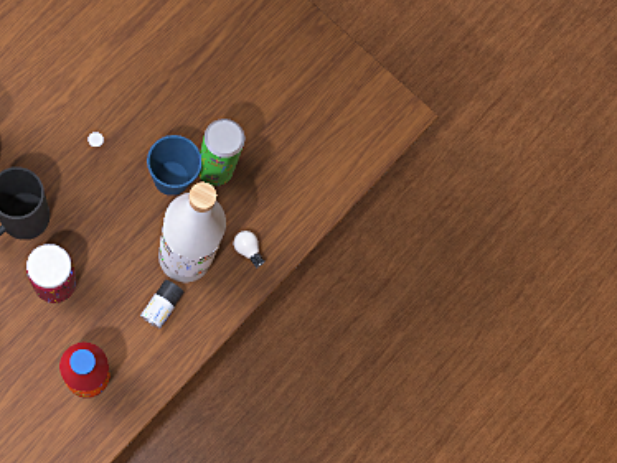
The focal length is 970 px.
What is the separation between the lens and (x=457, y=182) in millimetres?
2286

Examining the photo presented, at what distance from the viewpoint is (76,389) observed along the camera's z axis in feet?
3.86

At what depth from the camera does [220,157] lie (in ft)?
4.17

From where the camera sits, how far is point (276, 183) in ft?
4.63

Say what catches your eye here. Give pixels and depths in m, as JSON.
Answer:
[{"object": "jar", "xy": [51, 274], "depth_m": 1.206}]

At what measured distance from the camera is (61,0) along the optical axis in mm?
1420

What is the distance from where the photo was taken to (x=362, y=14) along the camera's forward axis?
7.698 ft
